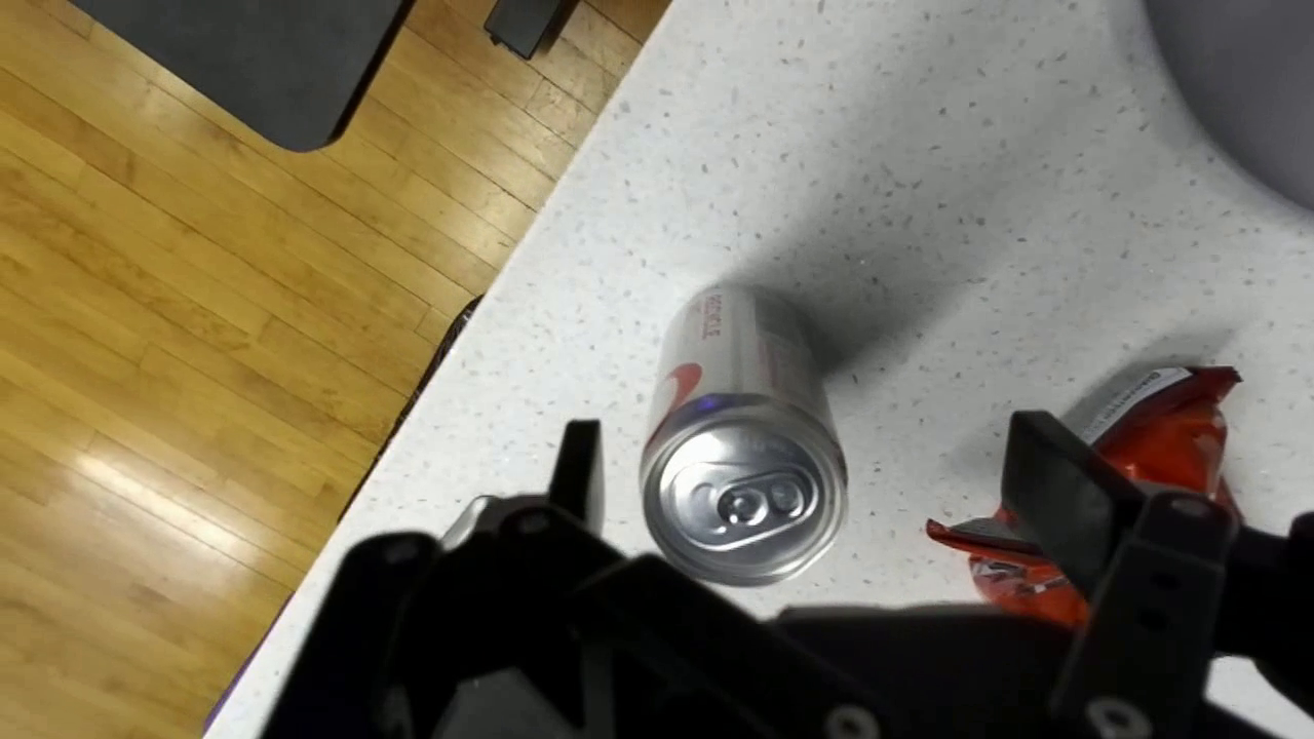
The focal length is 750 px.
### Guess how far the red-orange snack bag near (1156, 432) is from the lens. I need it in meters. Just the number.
0.248

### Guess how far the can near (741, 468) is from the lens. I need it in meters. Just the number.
0.194

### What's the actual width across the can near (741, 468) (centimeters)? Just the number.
5.0

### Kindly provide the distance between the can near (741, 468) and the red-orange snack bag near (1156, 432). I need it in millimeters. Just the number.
152

